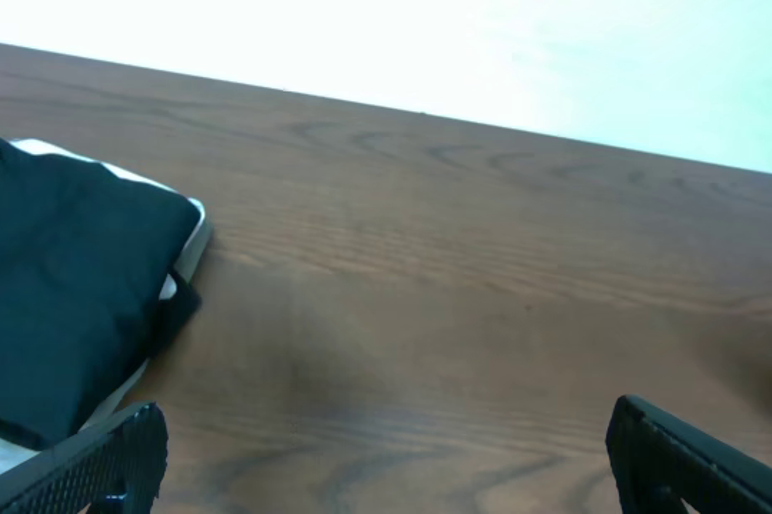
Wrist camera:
[request] how much do we shift the wrist sideways to center the fingers on the dark cloth at pixel 52,240
[reply] That's 0.218 m left.
[request] Could you estimate how far the dark cloth at pixel 52,240 is from the camera?
[reply] It's about 0.307 m away.
